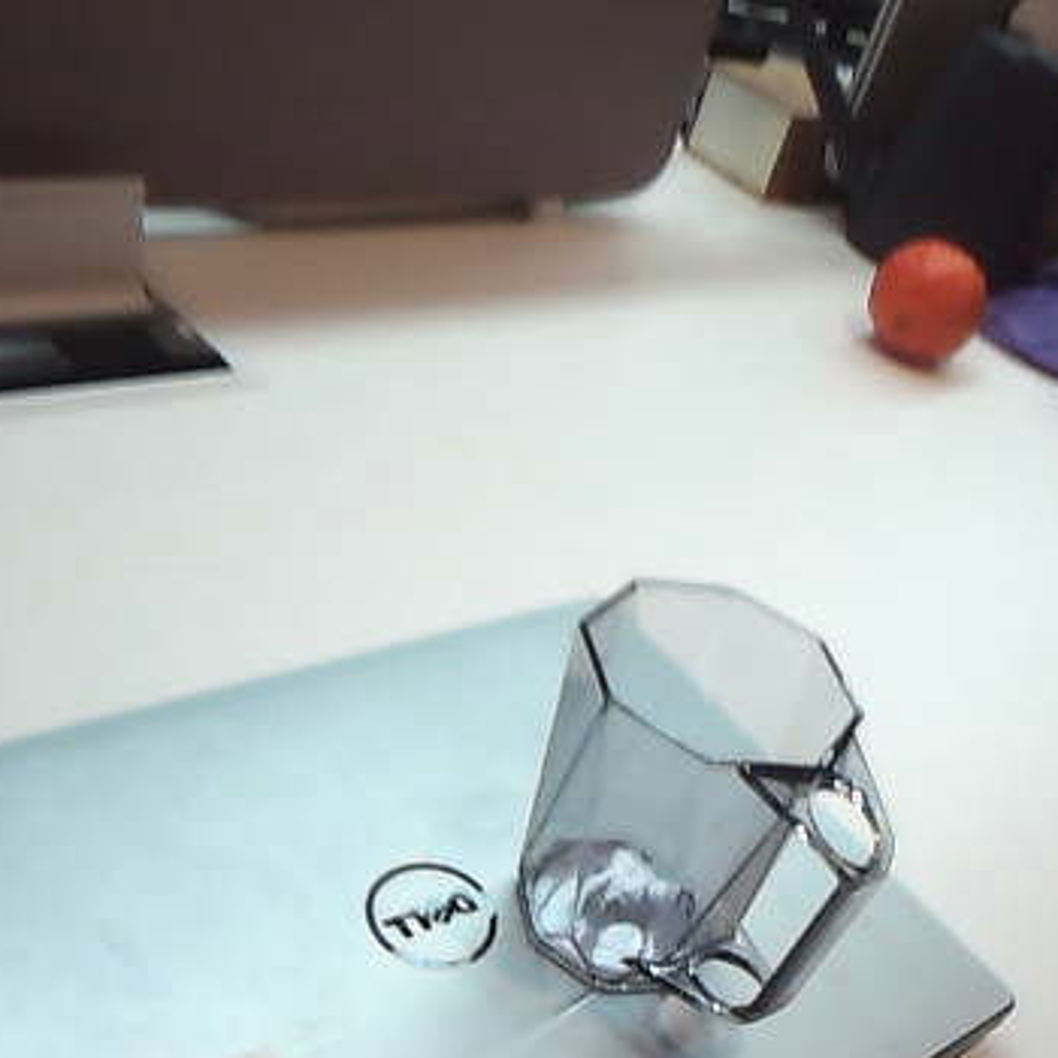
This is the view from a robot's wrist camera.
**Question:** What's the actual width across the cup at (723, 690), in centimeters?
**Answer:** about 9.9 cm

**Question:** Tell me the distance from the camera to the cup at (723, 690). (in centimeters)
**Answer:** about 40.1 cm

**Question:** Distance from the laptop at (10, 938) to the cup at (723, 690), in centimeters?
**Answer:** about 20.7 cm

